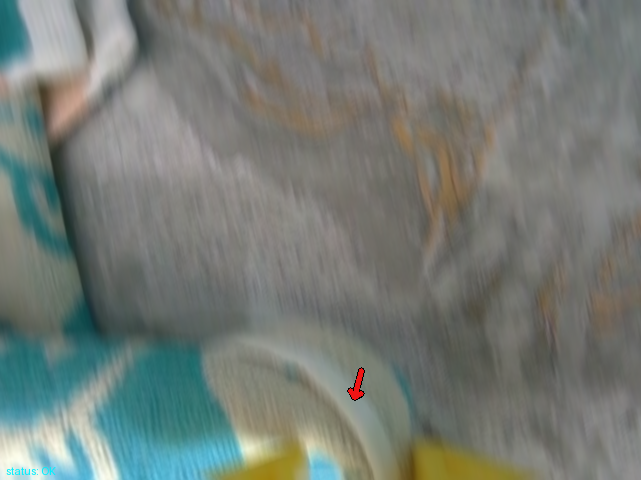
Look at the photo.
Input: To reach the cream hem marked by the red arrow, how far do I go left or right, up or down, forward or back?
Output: 0.1 cm left, 1.4 cm up and 0.4 cm forward
